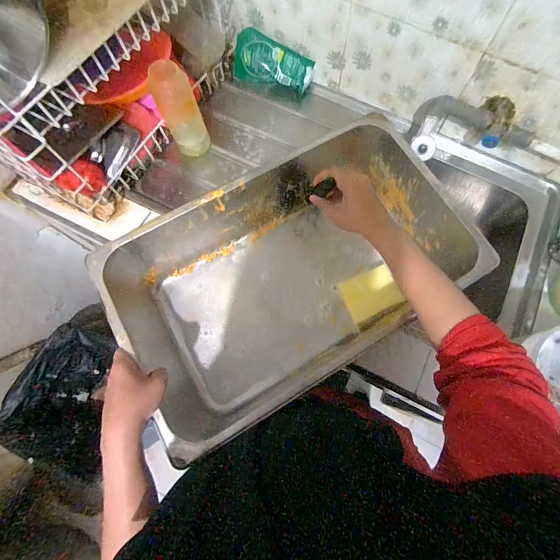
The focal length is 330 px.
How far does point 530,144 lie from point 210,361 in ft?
2.351

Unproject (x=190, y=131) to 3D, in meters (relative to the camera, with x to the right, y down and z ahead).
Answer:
(-0.178, -0.306, 0.690)

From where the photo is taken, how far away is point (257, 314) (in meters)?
0.619

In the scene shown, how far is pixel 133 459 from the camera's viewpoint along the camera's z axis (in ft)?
1.369

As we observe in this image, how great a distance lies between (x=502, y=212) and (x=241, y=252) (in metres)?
0.626

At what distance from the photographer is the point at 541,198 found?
696 millimetres

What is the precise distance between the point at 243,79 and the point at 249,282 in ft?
1.676

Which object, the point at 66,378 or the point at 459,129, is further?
the point at 66,378

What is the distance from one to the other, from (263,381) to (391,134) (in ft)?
1.536

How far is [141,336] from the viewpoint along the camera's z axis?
1.986 feet

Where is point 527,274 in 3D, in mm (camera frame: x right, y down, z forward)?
(505, -12, 636)

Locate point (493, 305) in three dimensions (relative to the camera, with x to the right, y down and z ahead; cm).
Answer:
(43.3, 4.9, 63.9)

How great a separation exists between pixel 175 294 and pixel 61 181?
0.943ft

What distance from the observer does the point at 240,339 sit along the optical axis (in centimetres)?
61.1

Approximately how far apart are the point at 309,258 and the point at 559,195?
0.587 meters

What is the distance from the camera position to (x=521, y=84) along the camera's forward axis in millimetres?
549

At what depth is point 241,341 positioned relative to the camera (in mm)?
609

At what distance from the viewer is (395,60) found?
0.625 meters

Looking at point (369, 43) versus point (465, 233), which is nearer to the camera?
point (465, 233)

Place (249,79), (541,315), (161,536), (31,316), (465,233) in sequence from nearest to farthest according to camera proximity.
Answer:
(161,536) < (465,233) < (541,315) < (249,79) < (31,316)

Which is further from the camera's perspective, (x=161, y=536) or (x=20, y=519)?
(x=20, y=519)

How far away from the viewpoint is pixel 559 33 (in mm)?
456

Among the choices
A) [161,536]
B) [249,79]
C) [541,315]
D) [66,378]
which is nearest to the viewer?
[161,536]
